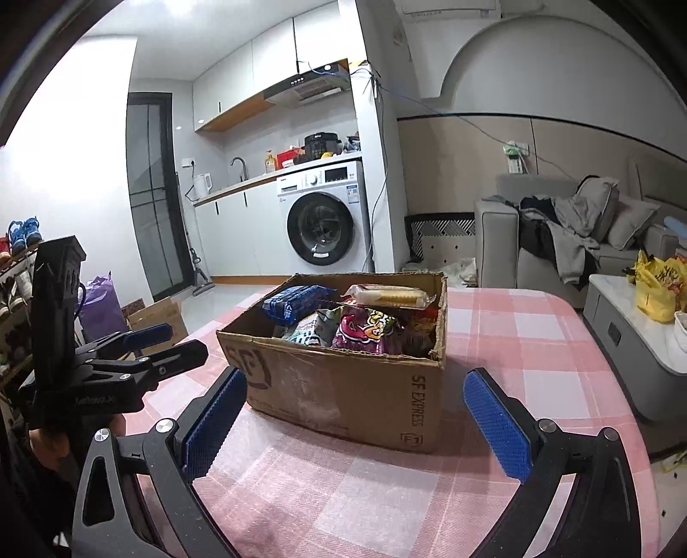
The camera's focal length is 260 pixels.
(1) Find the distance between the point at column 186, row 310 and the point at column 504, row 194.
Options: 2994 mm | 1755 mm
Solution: 2994 mm
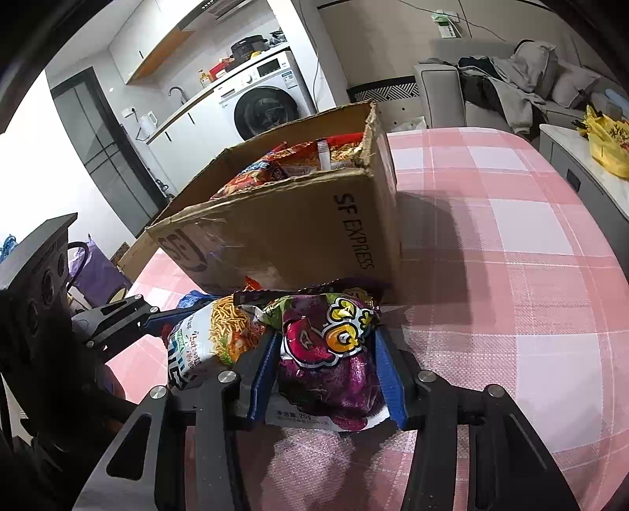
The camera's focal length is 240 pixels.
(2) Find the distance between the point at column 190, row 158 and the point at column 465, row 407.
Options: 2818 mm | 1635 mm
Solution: 2818 mm
